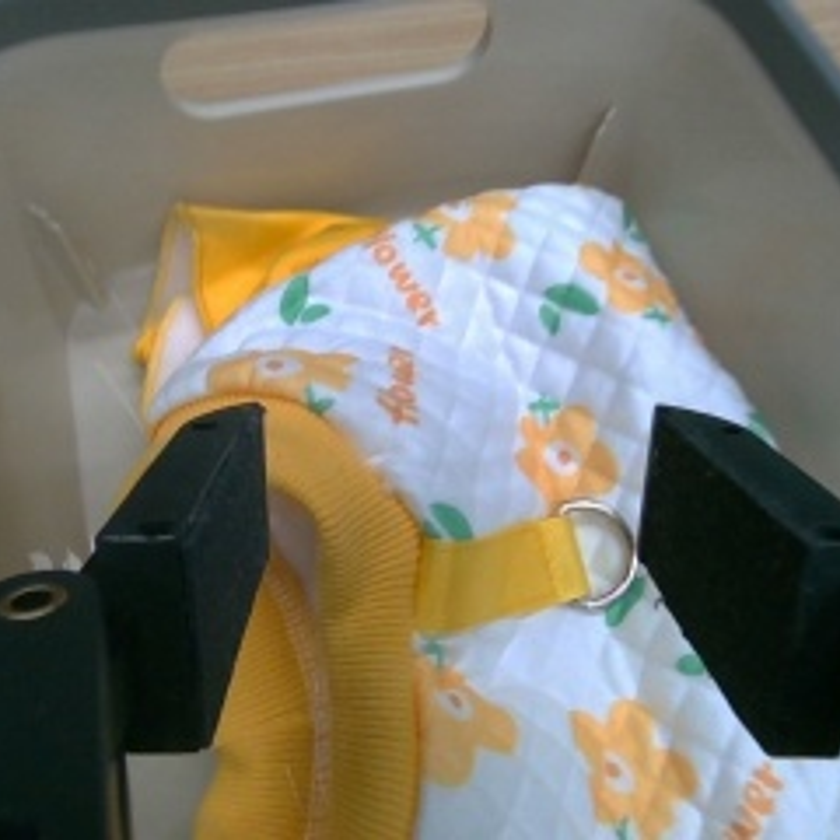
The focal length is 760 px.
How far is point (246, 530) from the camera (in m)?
0.094
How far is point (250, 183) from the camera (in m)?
0.213
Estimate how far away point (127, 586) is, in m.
0.072
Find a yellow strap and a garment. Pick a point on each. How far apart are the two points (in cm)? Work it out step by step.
Yellow strap: pixel (502, 575), depth ≈ 16.7 cm
Garment: pixel (460, 351), depth ≈ 18.7 cm
Gap across the image ≈ 5.2 cm
Depth gap = 18.7 - 16.7 = 2.0 cm
Straight-line distance = sqrt(gap across the image^2 + depth gap^2) = sqrt(5.2^2 + 2.0^2) = 5.6 cm
